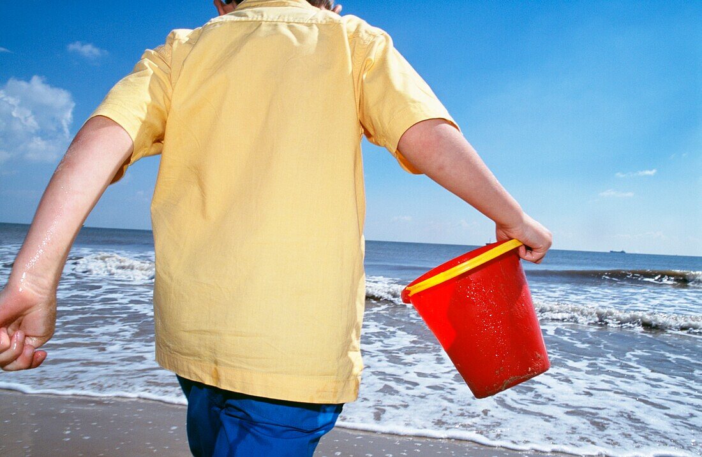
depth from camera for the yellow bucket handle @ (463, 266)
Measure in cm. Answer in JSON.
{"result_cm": 94.2}
